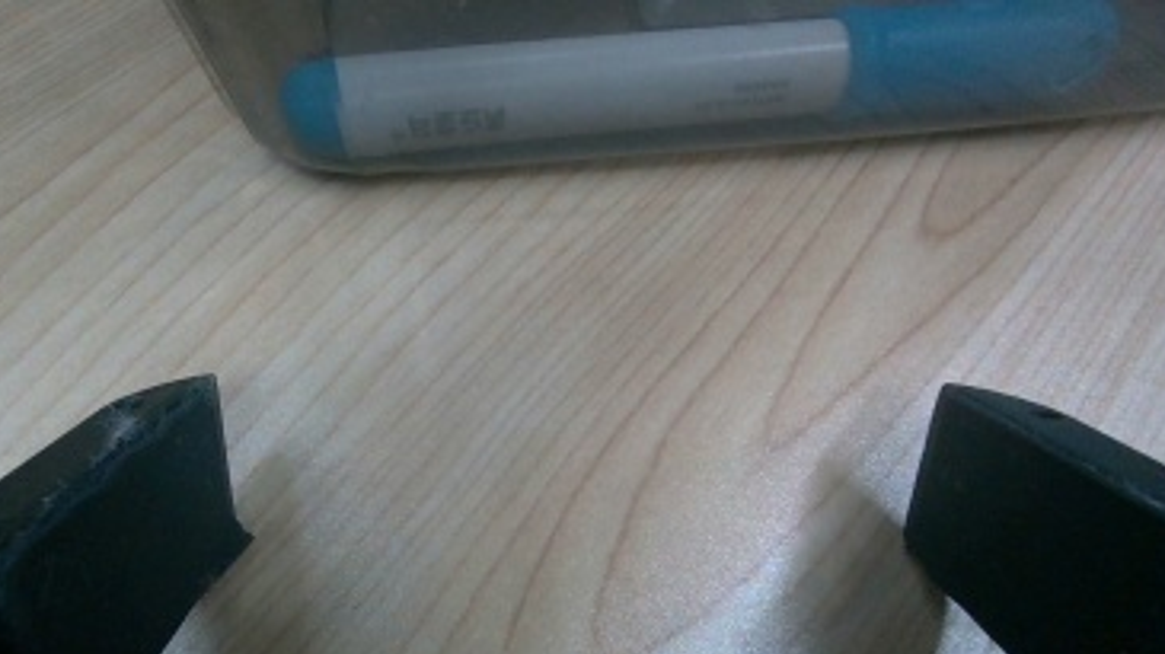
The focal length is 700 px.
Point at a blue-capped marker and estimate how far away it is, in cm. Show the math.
Pixel: (971, 55)
Edge pixels: (282, 106), (1116, 46)
Apparent span = sqrt((1116 - 282)^2 + (106 - 46)^2) = 836 px
True span ≈ 13.6 cm
Distance from the camera = focal length * true span / apparent span = 700 * 13.6 / 836 = 11.4 cm
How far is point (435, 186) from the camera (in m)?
0.12
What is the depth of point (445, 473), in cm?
10.2
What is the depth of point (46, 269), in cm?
11.5
